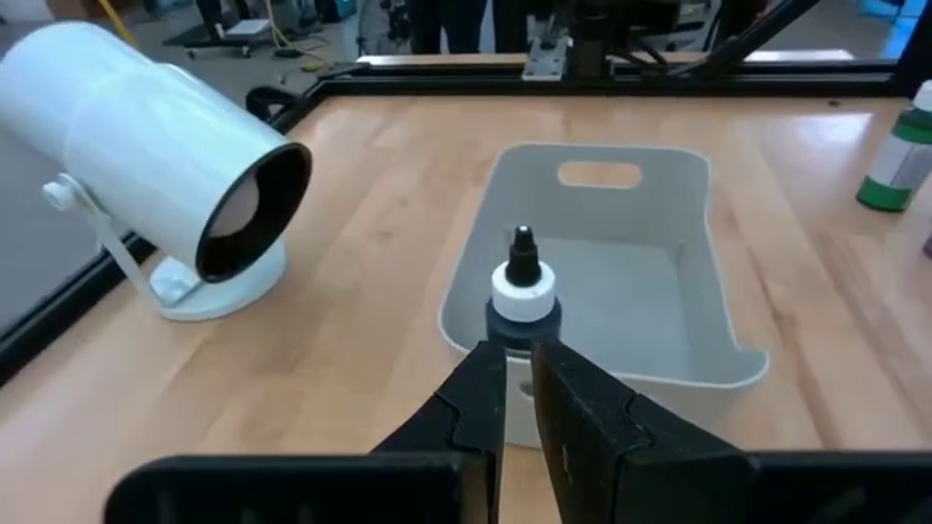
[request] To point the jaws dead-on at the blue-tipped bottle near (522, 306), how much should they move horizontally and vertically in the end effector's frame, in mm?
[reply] right: 11 mm, down: 27 mm
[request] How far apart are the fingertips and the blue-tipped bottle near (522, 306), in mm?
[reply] approximately 89 mm
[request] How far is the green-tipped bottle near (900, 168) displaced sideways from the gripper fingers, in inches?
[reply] right: 12.6 in
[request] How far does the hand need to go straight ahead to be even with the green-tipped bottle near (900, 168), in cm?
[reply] approximately 26.7 cm
